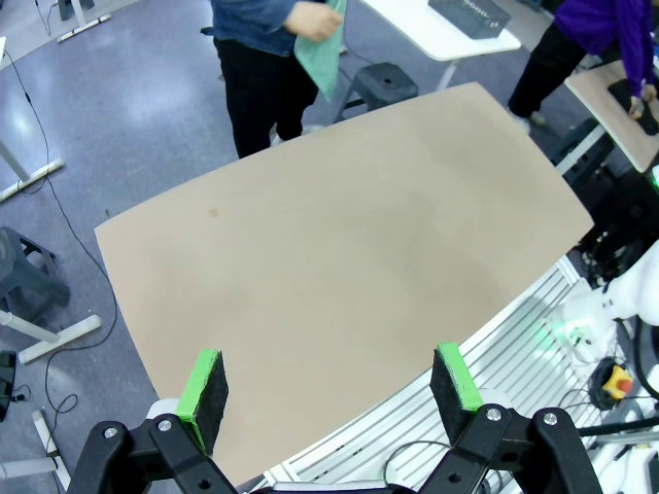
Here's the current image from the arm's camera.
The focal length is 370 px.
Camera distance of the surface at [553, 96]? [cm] 260.0 cm
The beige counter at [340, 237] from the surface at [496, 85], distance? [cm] 247.0 cm
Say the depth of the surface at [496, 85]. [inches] 97.5 in
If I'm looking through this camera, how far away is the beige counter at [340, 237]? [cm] 78.0 cm
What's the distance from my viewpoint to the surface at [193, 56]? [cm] 218.6 cm
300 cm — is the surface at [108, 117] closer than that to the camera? Yes
